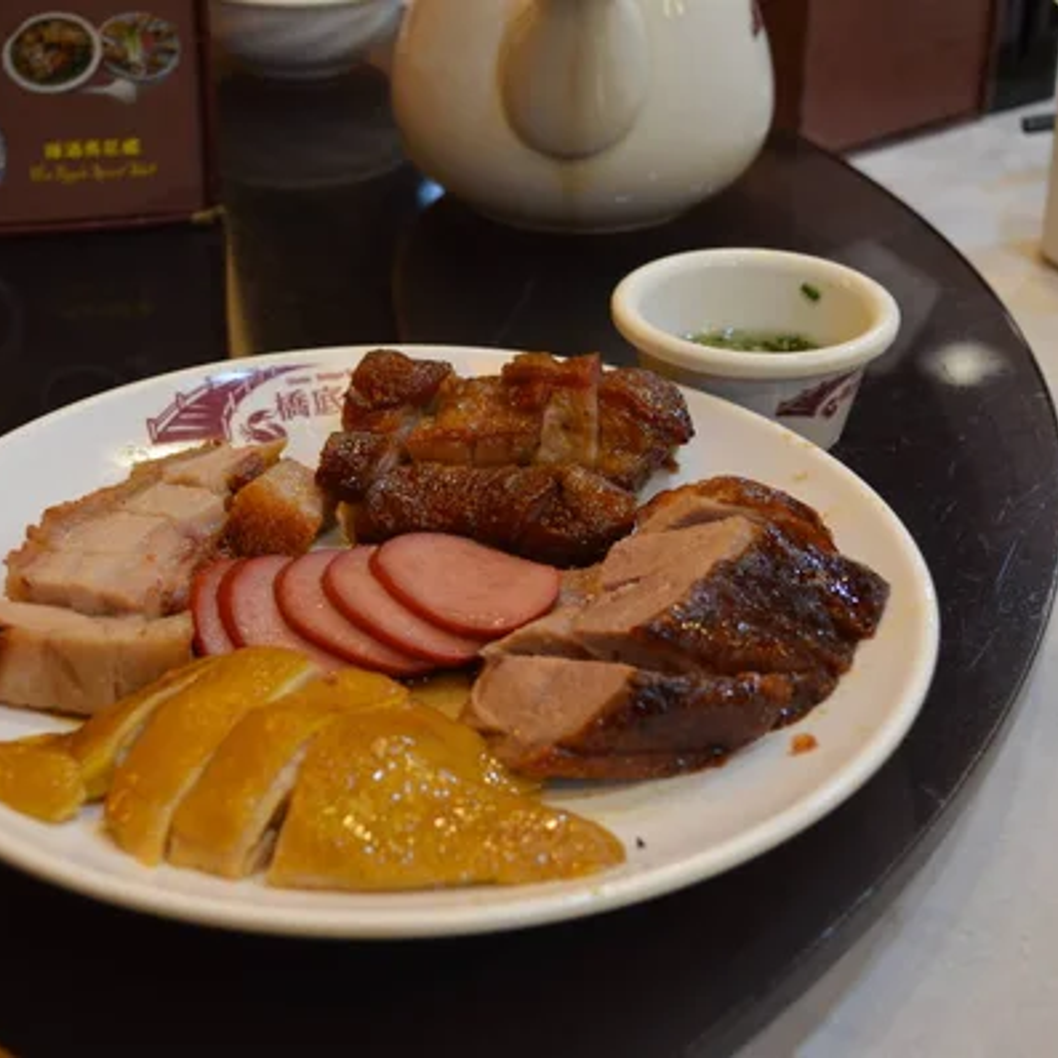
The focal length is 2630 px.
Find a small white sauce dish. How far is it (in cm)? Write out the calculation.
Location: (763, 313)
Endpoints: (611, 297), (878, 355)
Apparent size = sqrt((878 - 611)^2 + (355 - 297)^2) = 273 px
True size: about 8.2 cm
Depth = focal length * true size / apparent size = 2630 * 8.2 / 273 = 79.0 cm
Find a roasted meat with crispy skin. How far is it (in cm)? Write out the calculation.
Location: (502, 451)
Endpoints: (321, 459), (691, 435)
Apparent size = sqrt((691 - 321)^2 + (459 - 435)^2) = 371 px
True size: about 10.0 cm
Depth = focal length * true size / apparent size = 2630 * 10.0 / 371 = 70.9 cm
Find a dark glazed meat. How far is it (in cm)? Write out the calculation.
Location: (678, 643)
Endpoints: (491, 739), (843, 558)
Apparent size = sqrt((843 - 491)^2 + (739 - 558)^2) = 396 px
True size: about 9.3 cm
Depth = focal length * true size / apparent size = 2630 * 9.3 / 396 = 61.8 cm
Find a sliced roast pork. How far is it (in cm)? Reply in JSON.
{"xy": [105, 584], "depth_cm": 65.0}
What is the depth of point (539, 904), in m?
0.545
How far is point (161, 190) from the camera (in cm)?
93.1
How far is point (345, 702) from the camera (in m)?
0.601
